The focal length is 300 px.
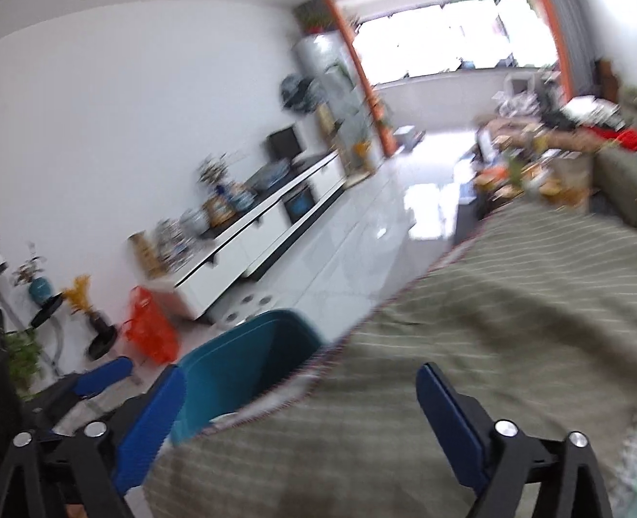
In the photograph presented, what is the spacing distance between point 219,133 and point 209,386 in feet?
6.68

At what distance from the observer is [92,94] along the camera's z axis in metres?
1.14

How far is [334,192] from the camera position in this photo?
2.64 metres

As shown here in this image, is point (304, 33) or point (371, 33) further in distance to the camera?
point (371, 33)

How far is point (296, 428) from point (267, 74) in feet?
9.73

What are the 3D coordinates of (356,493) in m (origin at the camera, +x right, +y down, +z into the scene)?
(0.021, 0.114, 0.112)

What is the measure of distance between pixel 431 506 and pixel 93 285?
1.64 m

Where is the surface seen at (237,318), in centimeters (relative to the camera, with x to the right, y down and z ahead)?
(-43.9, 32.1, 156.1)

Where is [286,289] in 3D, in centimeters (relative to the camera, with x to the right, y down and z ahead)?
(-17.9, 17.3, 167.0)

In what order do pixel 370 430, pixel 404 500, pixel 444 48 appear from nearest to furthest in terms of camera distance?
pixel 404 500 → pixel 370 430 → pixel 444 48

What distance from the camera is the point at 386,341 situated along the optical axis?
7.41 inches

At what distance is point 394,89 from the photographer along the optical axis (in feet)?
12.83

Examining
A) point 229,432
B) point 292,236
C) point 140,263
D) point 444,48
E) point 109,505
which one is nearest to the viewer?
point 109,505

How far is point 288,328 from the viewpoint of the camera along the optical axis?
37.5 cm

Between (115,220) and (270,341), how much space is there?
4.722 ft

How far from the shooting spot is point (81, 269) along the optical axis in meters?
1.15

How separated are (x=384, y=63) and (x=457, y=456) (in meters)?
4.98

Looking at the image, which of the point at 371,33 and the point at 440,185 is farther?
the point at 371,33

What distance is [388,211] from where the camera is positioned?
2.14 m

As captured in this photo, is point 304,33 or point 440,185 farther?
point 304,33

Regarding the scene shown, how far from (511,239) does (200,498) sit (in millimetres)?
329

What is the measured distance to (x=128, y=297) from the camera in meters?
1.38

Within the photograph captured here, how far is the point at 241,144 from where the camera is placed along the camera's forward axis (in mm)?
2156
